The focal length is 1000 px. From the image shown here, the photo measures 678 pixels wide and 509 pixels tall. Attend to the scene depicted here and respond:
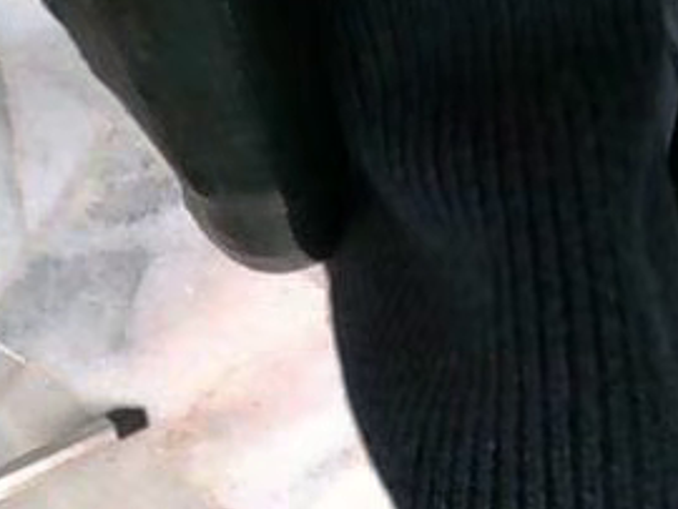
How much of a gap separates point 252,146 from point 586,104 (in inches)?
0.99

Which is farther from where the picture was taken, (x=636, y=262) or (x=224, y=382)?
(x=224, y=382)

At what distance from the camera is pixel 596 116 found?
0.07 m

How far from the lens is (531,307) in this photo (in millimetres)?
66

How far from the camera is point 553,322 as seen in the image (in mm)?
65

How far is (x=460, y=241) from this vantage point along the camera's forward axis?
6.9 centimetres

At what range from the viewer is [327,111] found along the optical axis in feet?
0.26

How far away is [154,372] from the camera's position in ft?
3.10

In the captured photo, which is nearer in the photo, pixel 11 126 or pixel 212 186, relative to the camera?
pixel 212 186

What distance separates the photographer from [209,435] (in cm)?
96.0

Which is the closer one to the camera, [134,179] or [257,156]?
[257,156]

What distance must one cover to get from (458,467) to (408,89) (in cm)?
2.7

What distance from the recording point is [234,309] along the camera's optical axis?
905 mm

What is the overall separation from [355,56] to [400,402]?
0.03 metres

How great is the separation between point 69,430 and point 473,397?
967 mm

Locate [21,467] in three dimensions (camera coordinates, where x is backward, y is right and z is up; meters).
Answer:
(-0.900, -0.278, -0.189)

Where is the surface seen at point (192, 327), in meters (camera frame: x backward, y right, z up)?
(-0.920, -0.131, -0.067)

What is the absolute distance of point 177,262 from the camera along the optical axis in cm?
90.0

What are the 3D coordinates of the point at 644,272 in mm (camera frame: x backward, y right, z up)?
(-65, 20, -1)
